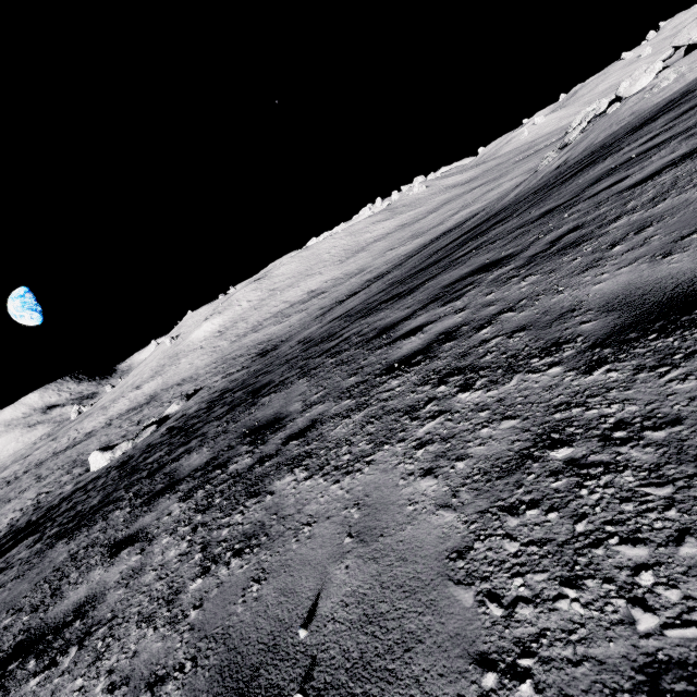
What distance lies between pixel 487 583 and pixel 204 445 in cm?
588

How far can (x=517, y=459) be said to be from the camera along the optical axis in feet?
5.04

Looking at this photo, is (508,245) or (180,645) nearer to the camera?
(180,645)

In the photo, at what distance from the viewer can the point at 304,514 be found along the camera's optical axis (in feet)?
7.11

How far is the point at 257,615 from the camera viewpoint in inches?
63.9

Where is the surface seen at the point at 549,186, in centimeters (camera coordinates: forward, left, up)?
(1021, -589, 474)

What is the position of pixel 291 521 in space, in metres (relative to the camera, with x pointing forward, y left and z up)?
(2.19, 0.36, -1.08)

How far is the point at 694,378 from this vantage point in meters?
1.37

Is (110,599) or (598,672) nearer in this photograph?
(598,672)

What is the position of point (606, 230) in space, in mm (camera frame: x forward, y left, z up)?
(3643, -2692, 1235)

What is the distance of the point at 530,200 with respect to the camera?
1002 centimetres

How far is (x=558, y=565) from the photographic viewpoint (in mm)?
1058

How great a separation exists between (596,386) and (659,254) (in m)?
1.55

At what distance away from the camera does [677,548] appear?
924mm

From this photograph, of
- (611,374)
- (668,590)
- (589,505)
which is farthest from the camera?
(611,374)

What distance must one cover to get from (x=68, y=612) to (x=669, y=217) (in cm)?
616

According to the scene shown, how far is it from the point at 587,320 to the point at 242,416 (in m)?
5.73

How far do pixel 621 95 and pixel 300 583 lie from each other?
786 inches

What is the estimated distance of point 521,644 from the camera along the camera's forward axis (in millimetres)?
939

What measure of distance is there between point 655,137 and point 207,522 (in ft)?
33.5

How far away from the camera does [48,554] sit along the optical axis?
5.59 m

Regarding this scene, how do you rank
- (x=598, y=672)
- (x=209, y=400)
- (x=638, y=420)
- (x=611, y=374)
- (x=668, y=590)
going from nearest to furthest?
(x=598, y=672), (x=668, y=590), (x=638, y=420), (x=611, y=374), (x=209, y=400)

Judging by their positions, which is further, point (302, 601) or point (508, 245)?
point (508, 245)
